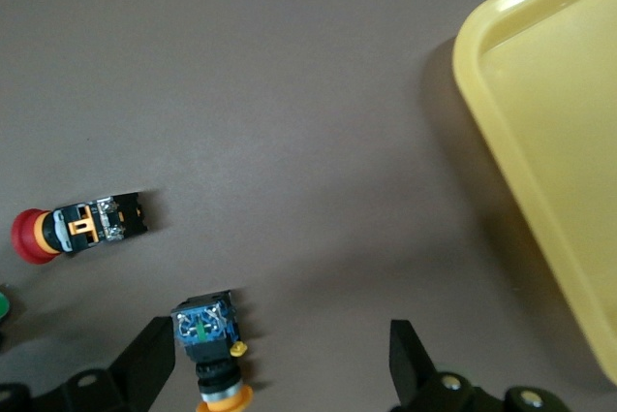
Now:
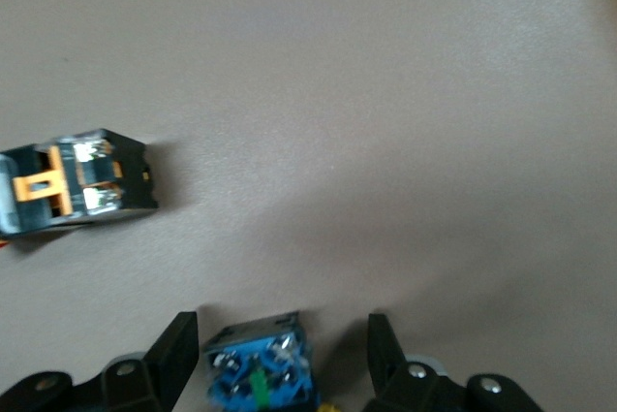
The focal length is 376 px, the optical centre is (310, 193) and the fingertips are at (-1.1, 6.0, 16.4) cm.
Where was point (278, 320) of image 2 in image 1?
[213, 296]
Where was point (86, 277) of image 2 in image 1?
[108, 269]
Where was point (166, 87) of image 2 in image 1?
[149, 157]
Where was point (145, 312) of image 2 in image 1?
[143, 288]
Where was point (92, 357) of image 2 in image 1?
[114, 314]
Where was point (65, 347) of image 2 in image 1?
[99, 308]
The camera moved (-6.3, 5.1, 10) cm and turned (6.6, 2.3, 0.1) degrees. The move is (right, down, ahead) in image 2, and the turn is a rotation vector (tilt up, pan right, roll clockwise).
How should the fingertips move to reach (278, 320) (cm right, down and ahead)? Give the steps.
Match in image 1: (213, 296)
Lens distortion: small
Corrected for the turn = (213, 296) rotated by (-6.6, -2.3, -0.1) degrees = (193, 346)
Disparity in x = 193 - 278 = -85 px
Pixels from centre = 193 - 310 = -117 px
Depth = (focal length * move right - pixels from centre * move ahead) / disparity = (376 * (-6.3) - (-117) * 10) / (-85) = (-2368.8 - (-1170)) / (-85) = -1198.8 / (-85) = 14.1 cm
Right of the camera = (x - centre x) * depth / focal length = (278 - 310) * 14.1 / 376 = -1.2 cm
Down from the camera = (y - centre y) * depth / focal length = (320 - 193) * 14.1 / 376 = 4.8 cm
From the fingertips = (right, down, depth) - fingertips = (-1.2, 4.8, 14.1) - (-1.1, 6.0, 16.4) = (-0.1, -1.2, -2.3) cm
Between the fingers? maybe
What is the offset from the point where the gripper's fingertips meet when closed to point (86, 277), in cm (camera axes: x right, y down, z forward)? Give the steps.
Match in image 1: (108, 269)
Lens distortion: small
Corrected for the turn = (108, 269) rotated by (-6.6, -2.3, -0.1) degrees = (82, 318)
Disparity in y = 318 - 277 = 41 px
Pixels from centre = 318 - 193 = 125 px
Depth = (focal length * move down - pixels from centre * move ahead) / disparity = (376 * 5.1 - 125 * 10) / 41 = (1917.6 - 1250) / 41 = 667.6 / 41 = 16.3 cm
Right of the camera = (x - centre x) * depth / focal length = (86 - 310) * 16.3 / 376 = -9.7 cm
Down from the camera = (y - centre y) * depth / focal length = (277 - 193) * 16.3 / 376 = 3.6 cm
From the fingertips = (right, down, depth) - fingertips = (-9.7, 3.6, 16.3) - (-1.1, 6.0, 16.4) = (-8.6, -2.4, -0.1) cm
Between the fingers? no
